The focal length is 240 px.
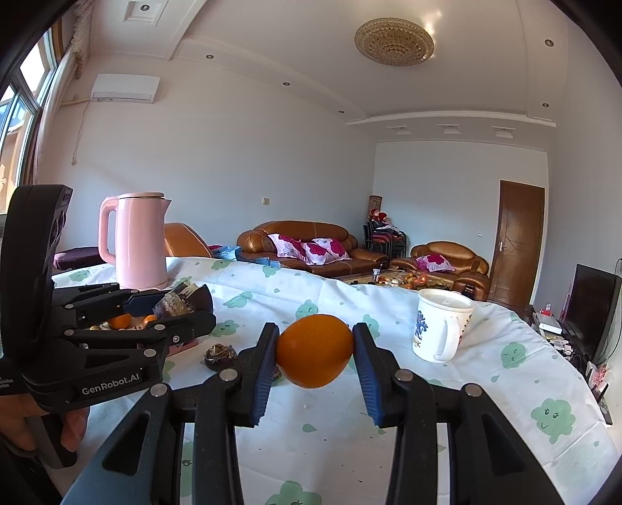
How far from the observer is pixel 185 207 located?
92.05 inches

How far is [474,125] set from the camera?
2.60 meters

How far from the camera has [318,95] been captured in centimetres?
292.5

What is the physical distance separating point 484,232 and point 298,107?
143.13 inches

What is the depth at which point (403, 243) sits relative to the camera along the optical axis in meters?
4.14

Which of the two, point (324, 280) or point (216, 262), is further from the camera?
point (216, 262)

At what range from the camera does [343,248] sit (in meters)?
3.43

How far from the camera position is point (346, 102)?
3.09 metres

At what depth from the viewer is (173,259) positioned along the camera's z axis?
1.924 feet

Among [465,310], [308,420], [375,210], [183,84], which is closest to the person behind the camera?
[308,420]

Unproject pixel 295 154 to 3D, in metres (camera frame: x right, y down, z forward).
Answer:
(-0.272, -1.671, 3.241)

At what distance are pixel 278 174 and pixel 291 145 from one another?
1.674 feet

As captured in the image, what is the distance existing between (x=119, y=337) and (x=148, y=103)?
2.95m

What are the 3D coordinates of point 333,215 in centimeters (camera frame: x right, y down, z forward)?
(33.0, -88.8, 402.3)

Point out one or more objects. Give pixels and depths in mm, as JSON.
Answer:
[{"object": "dark fruit husk", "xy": [220, 356], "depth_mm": 252}]

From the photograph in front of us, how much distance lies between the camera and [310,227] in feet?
11.11

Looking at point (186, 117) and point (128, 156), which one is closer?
point (128, 156)

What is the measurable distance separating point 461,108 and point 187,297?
399.9 cm
